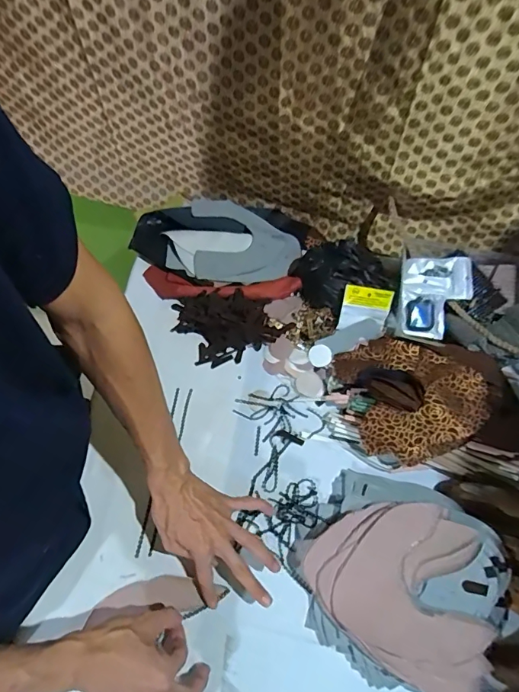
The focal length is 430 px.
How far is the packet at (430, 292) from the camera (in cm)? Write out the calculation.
Opposite edges: (435, 257), (435, 340)
Actual size ~ 13.1 cm
Size in the image = 340 - 257 = 83 px
Distance = focal length * actual size / size in the image = 430 * 13.1 / 83 = 67.9 cm
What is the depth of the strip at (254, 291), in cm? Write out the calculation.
Opposite edges: (144, 278), (299, 289)
Actual size ~ 26.4 cm
Size in the image = sqrt((299 - 144)**2 + (289 - 278)**2) = 155 px
Distance = focal length * actual size / size in the image = 430 * 26.4 / 155 = 73.2 cm
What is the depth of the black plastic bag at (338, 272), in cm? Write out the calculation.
Opposite edges: (299, 293), (377, 256)
Actual size ~ 14.0 cm
Size in the image = sqrt((377 - 299)**2 + (293 - 256)**2) = 86 px
Distance = focal length * actual size / size in the image = 430 * 14.0 / 86 = 70.0 cm
